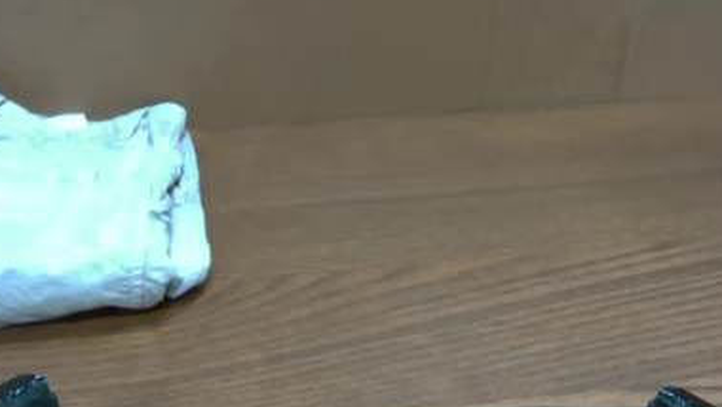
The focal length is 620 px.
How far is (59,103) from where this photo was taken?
22.77 inches

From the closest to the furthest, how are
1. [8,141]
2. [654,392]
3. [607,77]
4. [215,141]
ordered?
1. [654,392]
2. [8,141]
3. [215,141]
4. [607,77]

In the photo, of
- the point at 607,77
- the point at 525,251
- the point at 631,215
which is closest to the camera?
the point at 525,251

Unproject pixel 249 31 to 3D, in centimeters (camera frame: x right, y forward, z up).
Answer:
(-10.2, 56.3, 15.8)

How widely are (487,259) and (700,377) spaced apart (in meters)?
0.141

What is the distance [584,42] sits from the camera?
615 millimetres

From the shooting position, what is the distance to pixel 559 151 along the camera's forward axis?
21.90 inches

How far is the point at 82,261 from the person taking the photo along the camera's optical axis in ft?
1.127

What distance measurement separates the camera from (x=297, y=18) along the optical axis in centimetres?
56.2

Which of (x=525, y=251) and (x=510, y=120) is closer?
(x=525, y=251)

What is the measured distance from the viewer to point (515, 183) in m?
0.508

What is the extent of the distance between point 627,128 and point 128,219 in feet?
1.541

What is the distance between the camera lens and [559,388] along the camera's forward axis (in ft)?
1.048

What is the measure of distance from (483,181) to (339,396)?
0.254m

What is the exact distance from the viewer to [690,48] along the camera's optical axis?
2.087 feet

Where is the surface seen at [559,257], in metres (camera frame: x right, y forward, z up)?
(0.134, 0.418, -0.036)

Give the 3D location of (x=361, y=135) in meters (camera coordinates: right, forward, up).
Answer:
(0.001, 0.588, 0.064)

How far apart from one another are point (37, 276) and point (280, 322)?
0.137 m

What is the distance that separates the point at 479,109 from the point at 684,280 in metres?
0.297

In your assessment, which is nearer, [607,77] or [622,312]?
[622,312]

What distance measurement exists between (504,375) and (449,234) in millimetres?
134

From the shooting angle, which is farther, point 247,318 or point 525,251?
point 525,251

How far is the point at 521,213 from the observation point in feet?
1.532
